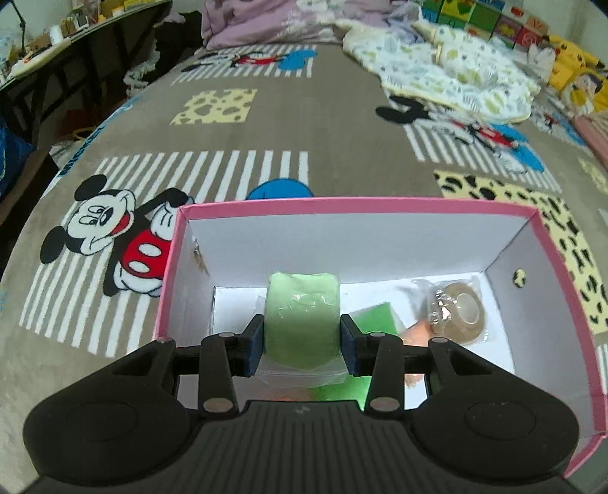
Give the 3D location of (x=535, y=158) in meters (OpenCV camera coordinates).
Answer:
(0.489, -0.197, 0.419)

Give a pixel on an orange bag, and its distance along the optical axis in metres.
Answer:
(416,333), 0.214 metres

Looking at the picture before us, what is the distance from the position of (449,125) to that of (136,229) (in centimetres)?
52.9

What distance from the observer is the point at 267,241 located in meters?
0.193

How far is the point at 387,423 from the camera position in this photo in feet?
0.174

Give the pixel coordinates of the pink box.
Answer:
(357, 203)

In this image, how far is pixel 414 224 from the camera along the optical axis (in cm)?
18.8

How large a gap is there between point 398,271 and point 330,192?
130 mm

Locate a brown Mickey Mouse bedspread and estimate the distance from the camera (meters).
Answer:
(236, 152), 0.366 meters

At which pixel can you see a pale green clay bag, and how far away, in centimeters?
(302, 315), 14.0 centimeters

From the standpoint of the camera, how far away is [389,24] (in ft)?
2.233

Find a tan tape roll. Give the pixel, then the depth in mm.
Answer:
(458,314), 199 mm

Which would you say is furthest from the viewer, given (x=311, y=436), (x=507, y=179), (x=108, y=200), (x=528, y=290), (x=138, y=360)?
(x=507, y=179)

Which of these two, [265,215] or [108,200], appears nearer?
[265,215]

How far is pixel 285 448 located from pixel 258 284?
7.79 inches

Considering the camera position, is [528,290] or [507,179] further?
[507,179]

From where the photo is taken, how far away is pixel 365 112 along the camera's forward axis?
443 mm

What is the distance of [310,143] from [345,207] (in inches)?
9.68

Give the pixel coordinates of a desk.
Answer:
(57, 49)

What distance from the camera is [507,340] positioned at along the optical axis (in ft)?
0.715

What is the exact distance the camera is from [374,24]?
66.8 centimetres

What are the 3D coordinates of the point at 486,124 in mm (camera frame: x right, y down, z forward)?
(395, -275, 469)

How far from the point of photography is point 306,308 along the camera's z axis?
14.2 centimetres
